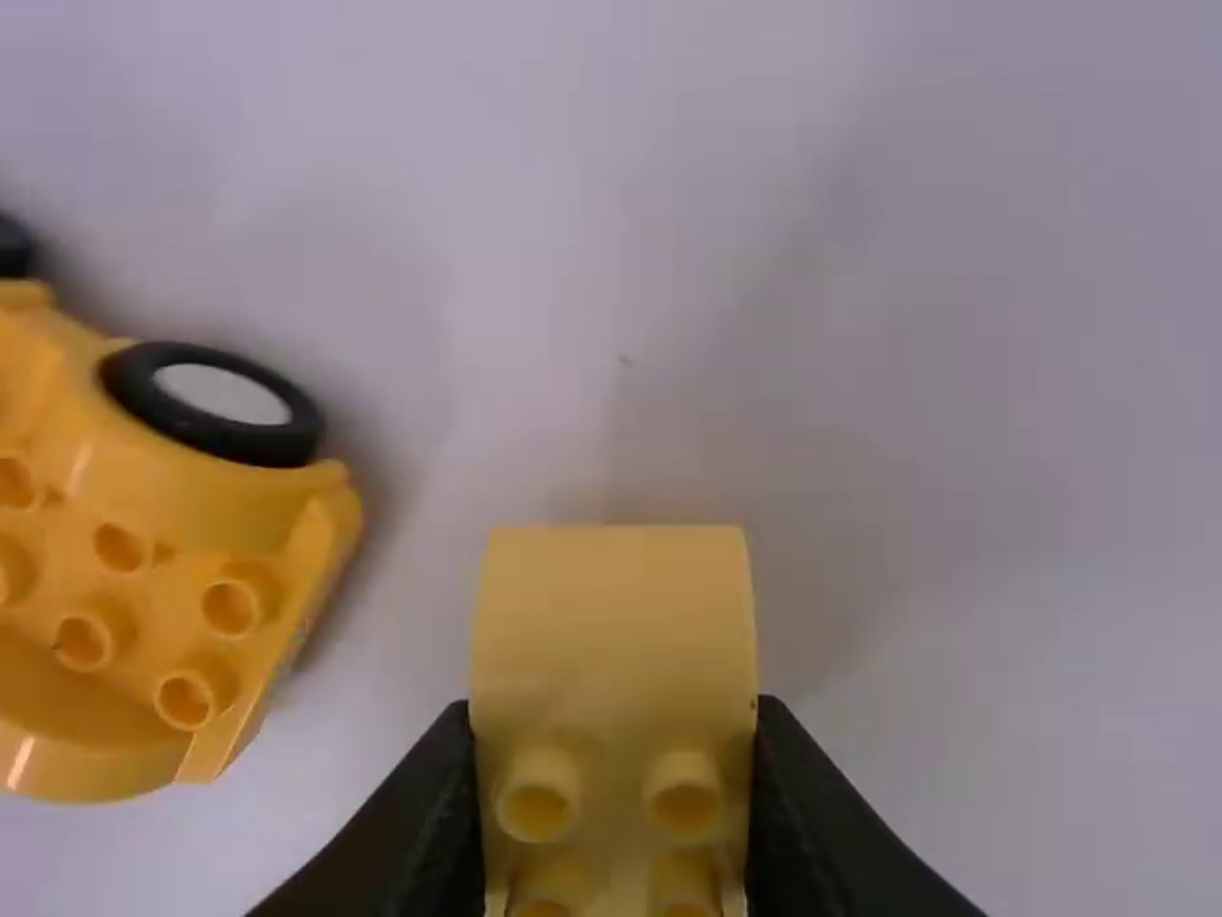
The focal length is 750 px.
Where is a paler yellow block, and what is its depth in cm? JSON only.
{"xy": [613, 679], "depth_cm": 7.8}
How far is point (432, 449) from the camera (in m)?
0.11
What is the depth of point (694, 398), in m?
0.10
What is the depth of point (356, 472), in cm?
11.4
